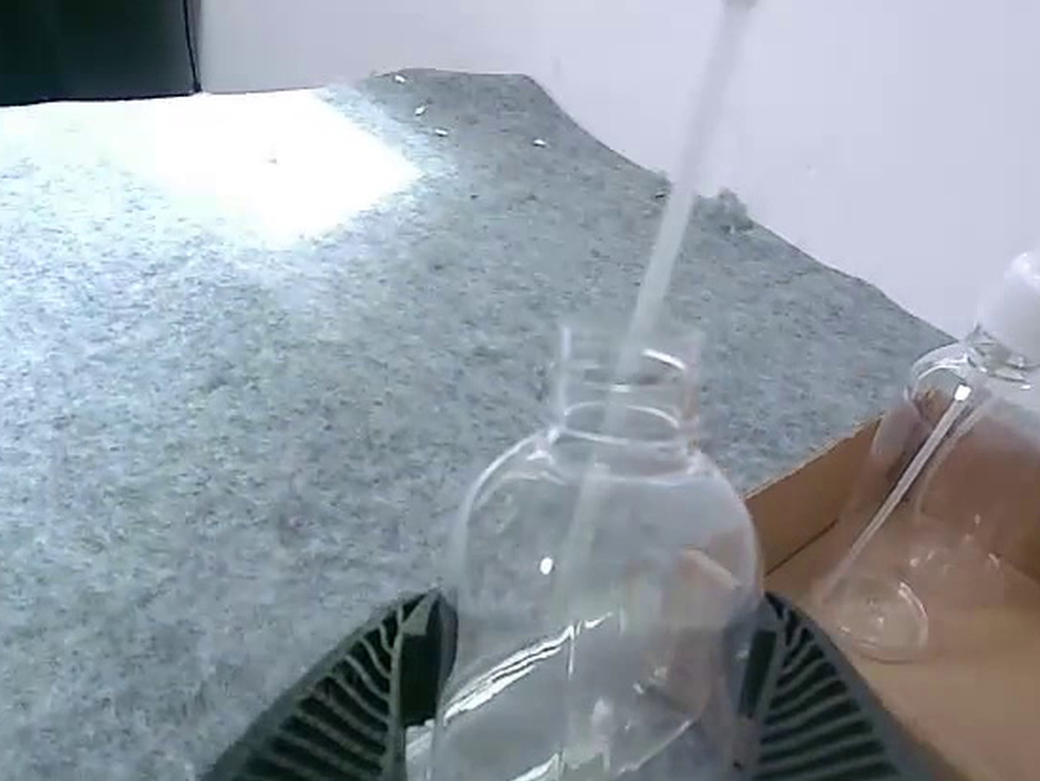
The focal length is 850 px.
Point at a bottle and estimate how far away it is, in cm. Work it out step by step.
Location: (586, 732)
Opposite edges: (447, 595), (752, 632)
Size in the image = √((752 − 447)² + (632 − 595)²) = 307 px
Real size ≈ 4.3 cm
Distance from the camera = focal length × real size / size in the image = 850 × 4.3 / 307 = 11.9 cm
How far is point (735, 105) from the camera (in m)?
0.528
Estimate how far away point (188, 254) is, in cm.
38.9
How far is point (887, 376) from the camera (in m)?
0.417
